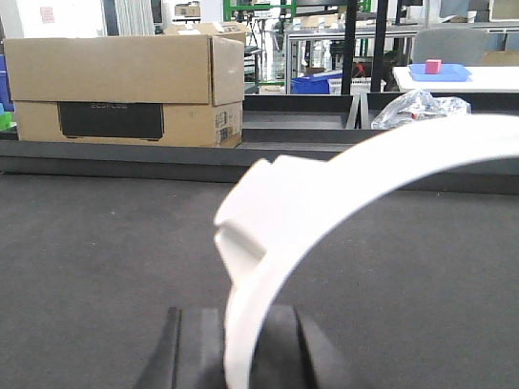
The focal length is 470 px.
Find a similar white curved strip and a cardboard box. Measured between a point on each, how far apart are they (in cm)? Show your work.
Similar white curved strip: pixel (288, 200), depth ≈ 9.3 cm
Cardboard box: pixel (174, 94), depth ≈ 95.1 cm
Offset across the image ≈ 27.2 cm
Depth offset = 95.1 − 9.3 = 85.8 cm
Straight-line distance = √(offset across the image² + depth offset²) = √(27.2² + 85.8²) = 90.0 cm
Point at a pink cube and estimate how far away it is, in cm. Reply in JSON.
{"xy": [432, 64], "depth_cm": 200.7}
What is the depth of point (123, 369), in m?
0.52
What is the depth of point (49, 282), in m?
0.68
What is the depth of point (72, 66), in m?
0.98
